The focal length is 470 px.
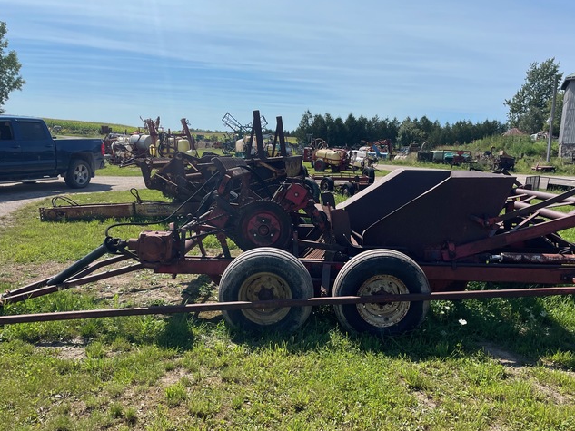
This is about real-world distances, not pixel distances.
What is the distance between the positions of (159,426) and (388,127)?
52.3 m

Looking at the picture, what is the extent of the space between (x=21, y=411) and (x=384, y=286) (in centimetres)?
295

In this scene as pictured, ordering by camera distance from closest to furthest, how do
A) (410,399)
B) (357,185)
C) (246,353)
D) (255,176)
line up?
(410,399) → (246,353) → (255,176) → (357,185)

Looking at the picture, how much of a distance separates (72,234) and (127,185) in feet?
29.9

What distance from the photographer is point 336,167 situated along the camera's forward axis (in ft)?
73.6

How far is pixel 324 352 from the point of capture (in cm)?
396

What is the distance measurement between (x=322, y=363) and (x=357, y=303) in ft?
2.01

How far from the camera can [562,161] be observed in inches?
1355

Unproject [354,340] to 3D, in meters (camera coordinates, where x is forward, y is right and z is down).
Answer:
(4.17, 0.61, 1.13)

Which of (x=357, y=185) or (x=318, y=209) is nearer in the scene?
(x=318, y=209)

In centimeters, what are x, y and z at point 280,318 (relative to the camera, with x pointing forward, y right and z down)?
(429, -6, 95)

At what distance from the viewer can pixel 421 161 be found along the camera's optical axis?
3385 centimetres

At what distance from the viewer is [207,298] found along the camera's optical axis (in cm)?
549

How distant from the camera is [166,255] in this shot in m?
4.67

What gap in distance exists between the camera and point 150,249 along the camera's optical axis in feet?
15.2

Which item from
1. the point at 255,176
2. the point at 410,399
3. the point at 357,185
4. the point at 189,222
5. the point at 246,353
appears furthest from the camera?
the point at 357,185

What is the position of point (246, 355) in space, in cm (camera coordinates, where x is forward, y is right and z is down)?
(395, -34, 118)

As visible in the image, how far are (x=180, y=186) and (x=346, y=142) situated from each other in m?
40.5

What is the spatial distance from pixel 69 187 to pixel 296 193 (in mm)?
12684

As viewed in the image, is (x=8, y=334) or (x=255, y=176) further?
(x=255, y=176)

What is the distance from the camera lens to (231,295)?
4.23 meters

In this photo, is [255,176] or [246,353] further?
[255,176]

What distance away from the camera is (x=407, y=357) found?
393cm
